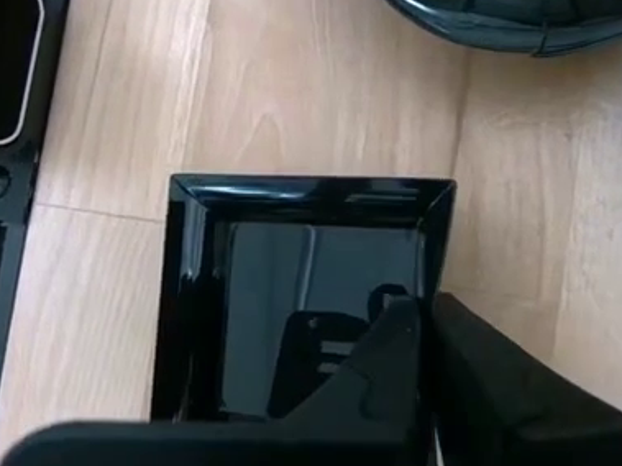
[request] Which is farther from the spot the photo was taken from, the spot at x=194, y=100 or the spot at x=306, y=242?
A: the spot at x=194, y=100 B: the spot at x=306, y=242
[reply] A
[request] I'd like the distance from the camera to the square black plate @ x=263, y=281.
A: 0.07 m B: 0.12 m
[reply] B
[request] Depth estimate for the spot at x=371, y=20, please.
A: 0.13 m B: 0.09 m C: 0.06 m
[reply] A
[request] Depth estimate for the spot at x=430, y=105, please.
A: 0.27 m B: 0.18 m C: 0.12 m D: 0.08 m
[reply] C
